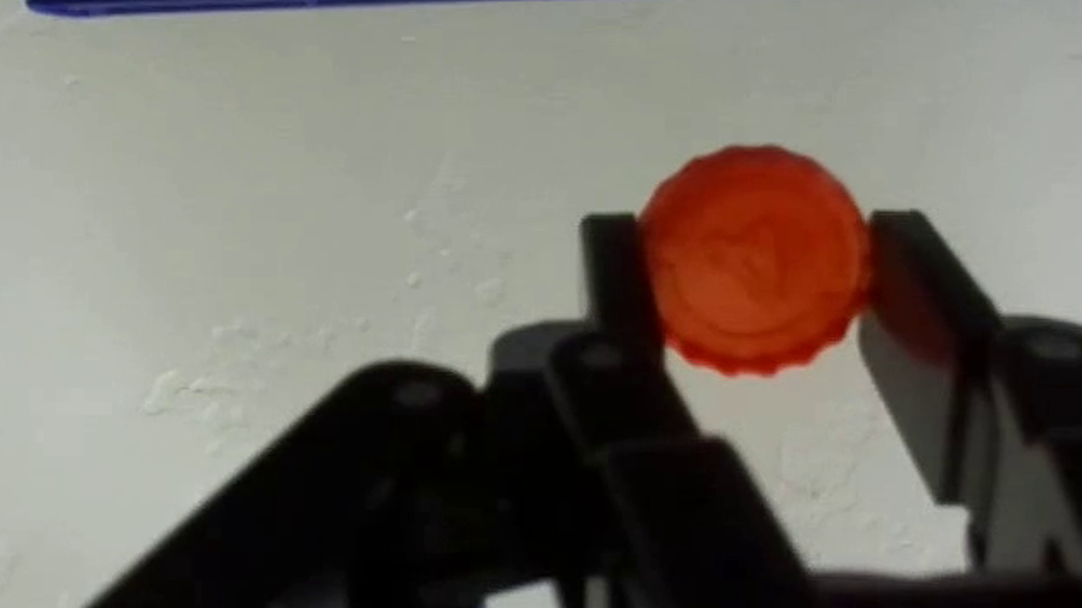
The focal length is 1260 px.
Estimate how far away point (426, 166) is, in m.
0.338
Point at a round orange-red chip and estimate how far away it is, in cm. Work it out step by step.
Location: (752, 223)
Edge pixels: (736, 147), (780, 368)
Size in pixels = √((780 - 736)² + (368 - 147)²) = 225 px
True size ≈ 2.8 cm
Distance from the camera = focal length × true size / size in pixels = 1260 × 2.8 / 225 = 15.7 cm
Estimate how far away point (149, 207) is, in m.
0.333
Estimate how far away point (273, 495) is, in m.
0.105
